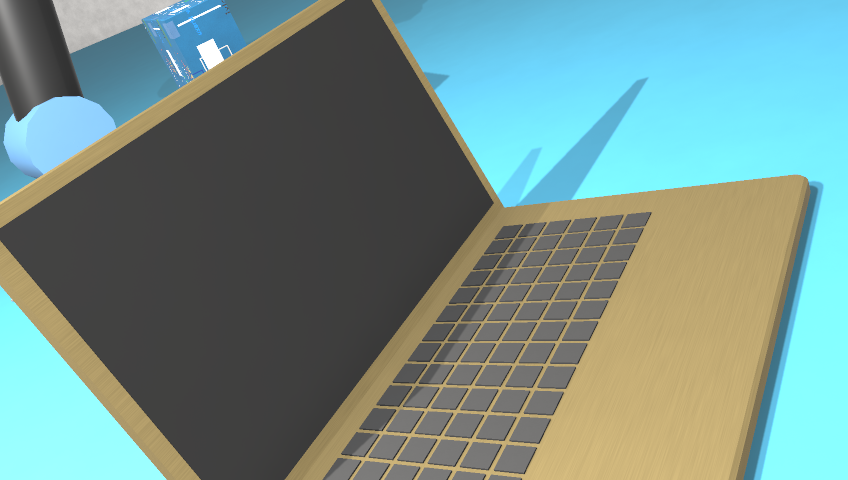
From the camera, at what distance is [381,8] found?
0.568 meters

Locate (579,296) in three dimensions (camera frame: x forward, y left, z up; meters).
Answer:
(0.474, -0.091, -0.033)

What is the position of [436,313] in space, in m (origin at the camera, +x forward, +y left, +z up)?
(0.522, -0.008, -0.047)

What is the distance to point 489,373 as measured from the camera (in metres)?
0.443

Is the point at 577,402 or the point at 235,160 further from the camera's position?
the point at 235,160

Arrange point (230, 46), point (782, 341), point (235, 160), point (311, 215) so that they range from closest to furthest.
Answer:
point (782, 341), point (235, 160), point (311, 215), point (230, 46)

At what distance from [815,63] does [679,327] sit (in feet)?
1.166

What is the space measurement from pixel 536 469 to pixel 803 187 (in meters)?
0.250

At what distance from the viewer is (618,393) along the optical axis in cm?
39.1

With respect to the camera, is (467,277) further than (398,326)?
Yes

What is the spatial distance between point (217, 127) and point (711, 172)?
13.32 inches

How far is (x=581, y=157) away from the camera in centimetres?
67.4

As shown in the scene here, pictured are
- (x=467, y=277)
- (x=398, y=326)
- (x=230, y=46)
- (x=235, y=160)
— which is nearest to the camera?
(x=235, y=160)

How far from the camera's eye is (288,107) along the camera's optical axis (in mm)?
481

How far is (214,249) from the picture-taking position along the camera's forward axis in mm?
421

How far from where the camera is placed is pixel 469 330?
48.8cm

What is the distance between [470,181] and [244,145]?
0.652ft

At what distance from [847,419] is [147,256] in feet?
1.060

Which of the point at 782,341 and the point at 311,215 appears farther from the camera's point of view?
the point at 311,215

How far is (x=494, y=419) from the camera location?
40.8 centimetres

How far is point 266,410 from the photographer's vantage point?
421mm

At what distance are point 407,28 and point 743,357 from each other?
115.5 cm

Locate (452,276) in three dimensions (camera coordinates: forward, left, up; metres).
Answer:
(0.557, -0.020, -0.025)
